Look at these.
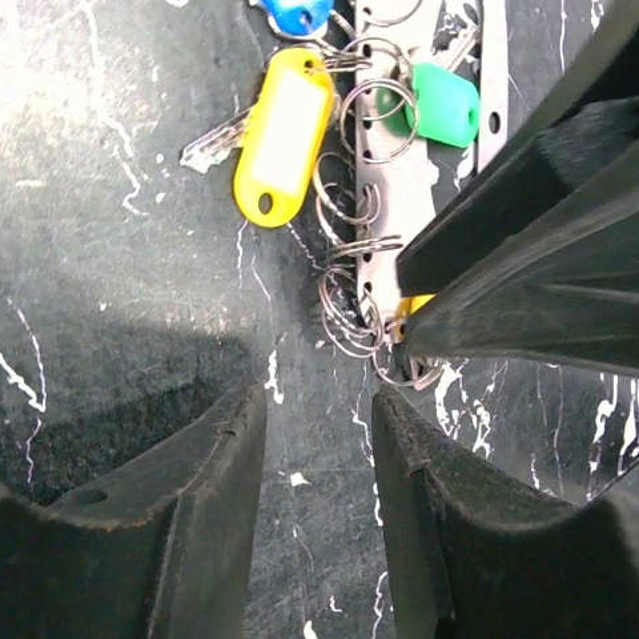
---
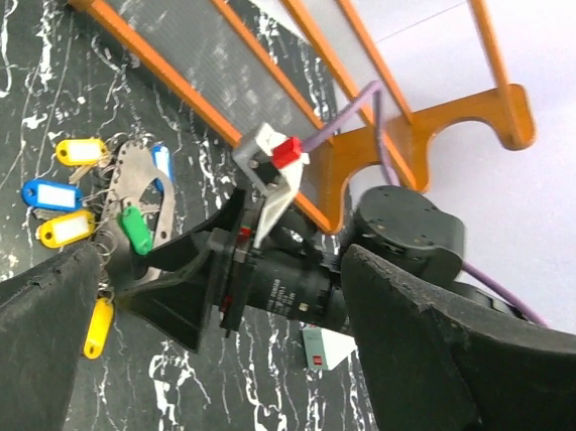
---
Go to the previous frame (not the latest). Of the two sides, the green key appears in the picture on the right.
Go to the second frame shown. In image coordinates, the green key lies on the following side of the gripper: left.
